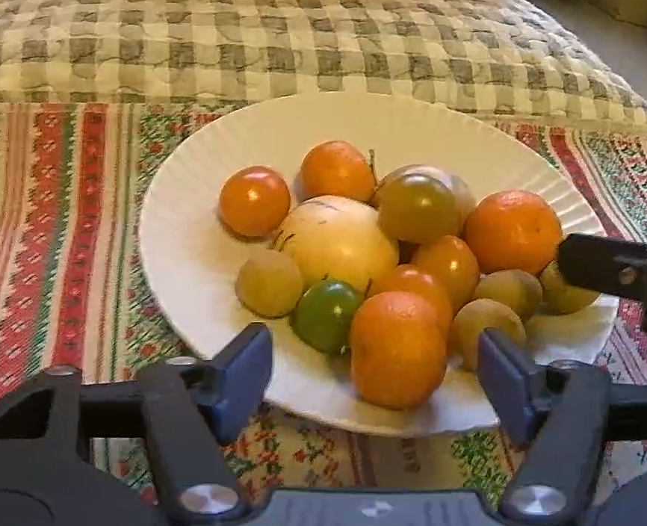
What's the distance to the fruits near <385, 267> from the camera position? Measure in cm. 23.3 cm.
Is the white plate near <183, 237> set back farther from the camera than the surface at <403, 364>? Yep.
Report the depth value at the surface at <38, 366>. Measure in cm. 21.8 cm.
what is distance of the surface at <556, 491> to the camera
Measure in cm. 6.6 cm.
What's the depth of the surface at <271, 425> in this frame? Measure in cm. 21.1 cm.
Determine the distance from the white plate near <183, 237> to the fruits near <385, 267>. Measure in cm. 8.7 cm.
